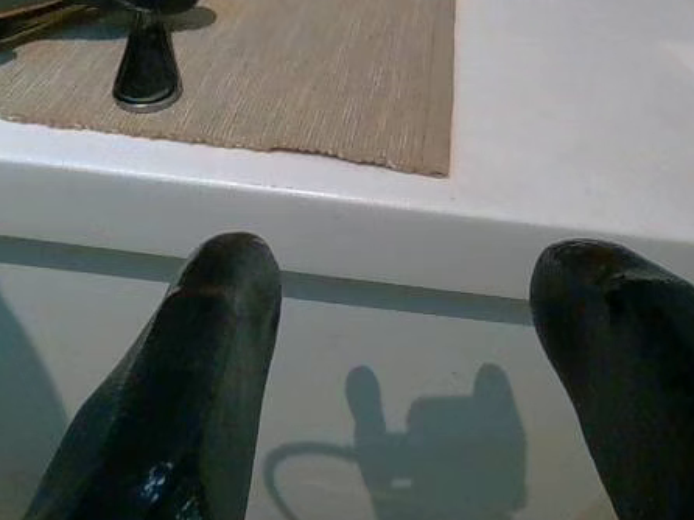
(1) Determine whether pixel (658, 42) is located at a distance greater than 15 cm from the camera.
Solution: Yep
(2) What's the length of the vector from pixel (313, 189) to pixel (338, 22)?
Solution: About 9.2 cm
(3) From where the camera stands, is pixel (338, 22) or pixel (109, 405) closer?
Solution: Pixel (109, 405)
